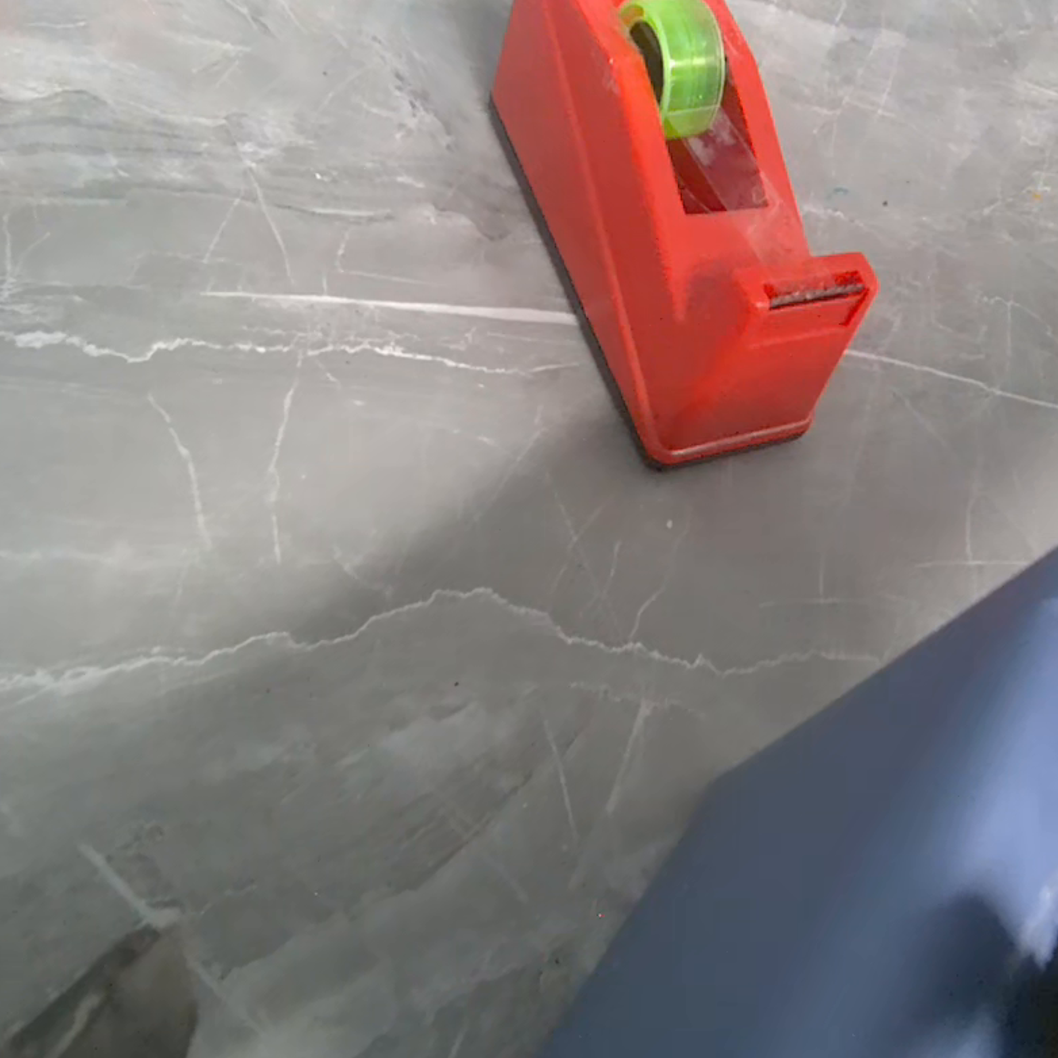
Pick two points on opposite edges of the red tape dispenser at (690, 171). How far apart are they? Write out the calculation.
True size ~ 7.7 cm
Edge pixels: (547, 235), (774, 135)
Size in the image = sqrt((774 - 547)**2 + (235 - 135)**2) = 248 px
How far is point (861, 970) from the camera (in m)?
0.094
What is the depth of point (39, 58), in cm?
28.3
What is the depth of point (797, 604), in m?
0.268
